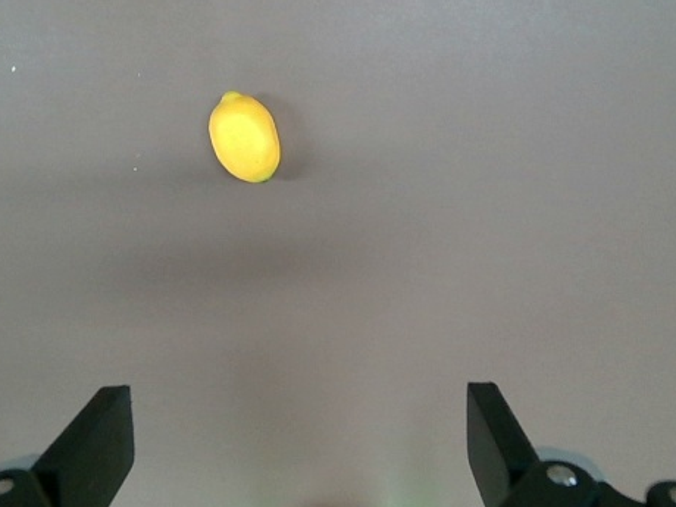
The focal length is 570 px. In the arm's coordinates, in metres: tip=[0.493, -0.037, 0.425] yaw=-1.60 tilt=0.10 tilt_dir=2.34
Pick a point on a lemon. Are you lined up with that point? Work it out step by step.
Lemon: at (243, 134)
Going straight down, the gripper lands at: (351, 167)
Gap right in the image ≈ -0.098 m
Gap up in the image ≈ 0.041 m
Image right, in the arm's axes = (cos(yaw), sin(yaw)) = (cos(-1.60), sin(-1.60)) = (-0.029, -1.000)
Image up, in the arm's axes = (-sin(yaw), cos(yaw)) = (1.000, -0.029)
Move = gap right * image right + gap up * image up = -0.098 * (-0.029, -1.000) + 0.041 * (1.000, -0.029) = (0.044, 0.097) m
Goal = tip + move = (0.493, -0.037) + (0.044, 0.097) = (0.537, 0.060) m
Distance to move = sqrt(0.044^2 + 0.097^2) = 0.107 m
Lined up (within 0.02 m)? 0.107 >= 0.02, so no
